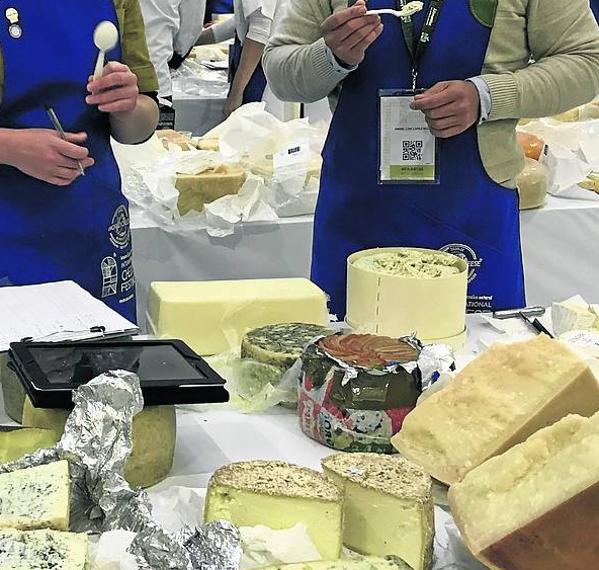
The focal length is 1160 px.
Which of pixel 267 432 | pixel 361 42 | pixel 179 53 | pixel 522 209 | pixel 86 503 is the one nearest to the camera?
pixel 86 503

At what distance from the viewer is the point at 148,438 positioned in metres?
1.47

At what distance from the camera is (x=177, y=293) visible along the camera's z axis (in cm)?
199

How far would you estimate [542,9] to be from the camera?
8.30 ft

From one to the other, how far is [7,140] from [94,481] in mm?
896

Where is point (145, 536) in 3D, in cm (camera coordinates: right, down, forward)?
(-16, 26, 121)

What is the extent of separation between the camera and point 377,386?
1575 mm

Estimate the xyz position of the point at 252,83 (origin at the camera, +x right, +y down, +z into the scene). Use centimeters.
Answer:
(-23, -99, 567)

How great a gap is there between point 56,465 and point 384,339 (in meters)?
0.62

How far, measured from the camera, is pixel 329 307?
8.73 feet

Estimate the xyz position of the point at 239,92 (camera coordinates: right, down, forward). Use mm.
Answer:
(-279, -891, 5335)

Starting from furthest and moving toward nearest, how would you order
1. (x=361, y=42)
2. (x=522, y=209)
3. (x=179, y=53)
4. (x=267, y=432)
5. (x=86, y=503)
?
(x=179, y=53) → (x=522, y=209) → (x=361, y=42) → (x=267, y=432) → (x=86, y=503)

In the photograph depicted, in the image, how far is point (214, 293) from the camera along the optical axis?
200 cm

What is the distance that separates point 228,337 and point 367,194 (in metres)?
0.76

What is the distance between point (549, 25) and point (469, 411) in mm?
1340

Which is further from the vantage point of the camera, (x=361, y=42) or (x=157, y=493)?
(x=361, y=42)

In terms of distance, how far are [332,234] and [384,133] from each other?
0.92ft

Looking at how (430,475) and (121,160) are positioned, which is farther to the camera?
(121,160)

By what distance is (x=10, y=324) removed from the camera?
163 centimetres

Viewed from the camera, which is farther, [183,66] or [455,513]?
[183,66]

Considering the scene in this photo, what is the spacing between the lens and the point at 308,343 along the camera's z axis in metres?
1.81

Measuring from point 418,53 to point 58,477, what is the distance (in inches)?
60.6

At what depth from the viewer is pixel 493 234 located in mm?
2645
